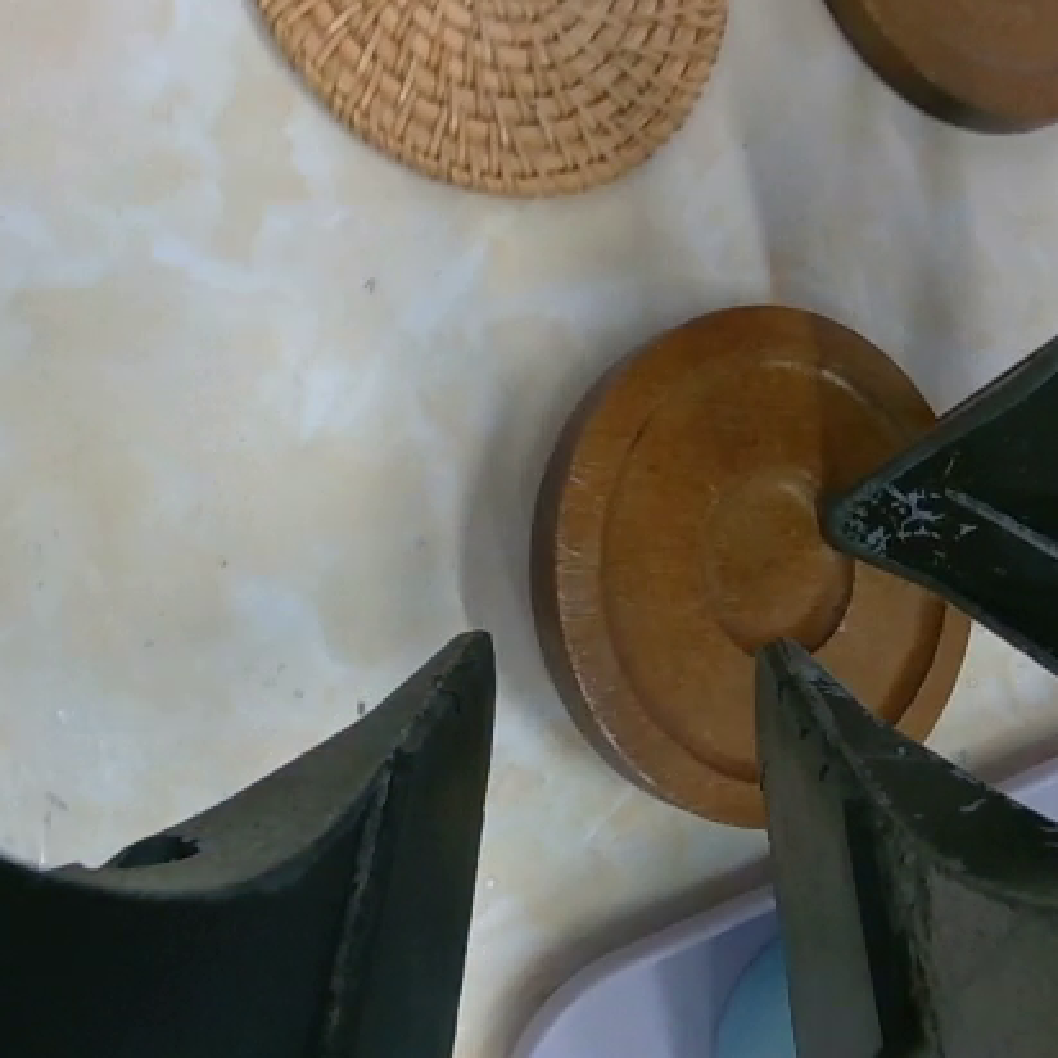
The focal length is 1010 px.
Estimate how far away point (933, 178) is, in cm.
24.0
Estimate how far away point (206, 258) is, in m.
0.184
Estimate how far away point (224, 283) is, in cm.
18.5
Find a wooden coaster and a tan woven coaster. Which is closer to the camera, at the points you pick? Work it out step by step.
Wooden coaster: at (1002, 21), depth ≈ 23.4 cm
Tan woven coaster: at (522, 57), depth ≈ 19.7 cm
Depths: 19.7 < 23.4
Closer: tan woven coaster
